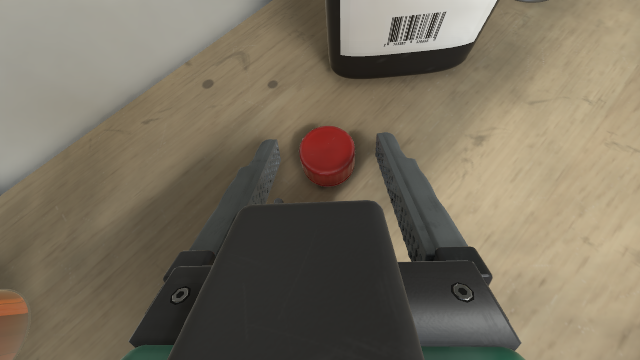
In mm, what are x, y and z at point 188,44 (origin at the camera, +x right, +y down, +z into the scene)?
(-129, -133, 235)

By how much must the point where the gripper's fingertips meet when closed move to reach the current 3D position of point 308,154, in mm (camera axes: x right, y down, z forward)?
(-13, 6, -5)

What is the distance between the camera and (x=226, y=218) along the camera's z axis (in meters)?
0.097

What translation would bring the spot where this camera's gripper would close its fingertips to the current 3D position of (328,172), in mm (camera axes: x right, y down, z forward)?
(1, 18, -11)

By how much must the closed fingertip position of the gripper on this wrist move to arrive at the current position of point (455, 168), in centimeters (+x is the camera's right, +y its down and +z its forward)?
(9.3, 1.5, 0.6)

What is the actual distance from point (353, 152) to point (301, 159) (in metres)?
0.035

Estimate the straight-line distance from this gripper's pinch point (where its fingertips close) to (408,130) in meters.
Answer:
0.069

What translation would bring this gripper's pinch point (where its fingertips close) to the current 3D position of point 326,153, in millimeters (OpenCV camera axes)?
(0, 5, -6)

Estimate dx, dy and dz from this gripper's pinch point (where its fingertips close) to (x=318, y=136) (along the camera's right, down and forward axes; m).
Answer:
(-0.006, -0.007, 0.000)

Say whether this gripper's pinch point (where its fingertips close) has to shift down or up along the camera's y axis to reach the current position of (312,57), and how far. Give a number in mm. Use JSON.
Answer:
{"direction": "up", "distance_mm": 92}

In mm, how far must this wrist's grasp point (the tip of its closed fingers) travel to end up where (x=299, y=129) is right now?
41

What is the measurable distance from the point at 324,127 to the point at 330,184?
0.133 feet

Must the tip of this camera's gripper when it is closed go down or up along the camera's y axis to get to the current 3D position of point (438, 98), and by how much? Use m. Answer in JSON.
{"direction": "up", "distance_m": 0.044}

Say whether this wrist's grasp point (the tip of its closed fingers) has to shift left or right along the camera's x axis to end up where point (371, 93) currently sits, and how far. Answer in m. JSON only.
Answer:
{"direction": "right", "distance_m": 0.039}

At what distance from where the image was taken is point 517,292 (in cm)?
14.1

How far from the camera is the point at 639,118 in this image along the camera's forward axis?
0.574ft

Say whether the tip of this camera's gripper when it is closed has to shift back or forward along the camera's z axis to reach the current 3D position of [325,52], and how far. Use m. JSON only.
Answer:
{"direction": "forward", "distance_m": 0.059}

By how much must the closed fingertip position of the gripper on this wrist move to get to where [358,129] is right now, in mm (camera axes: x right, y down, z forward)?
(26, -17, 24)

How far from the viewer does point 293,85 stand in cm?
21.4
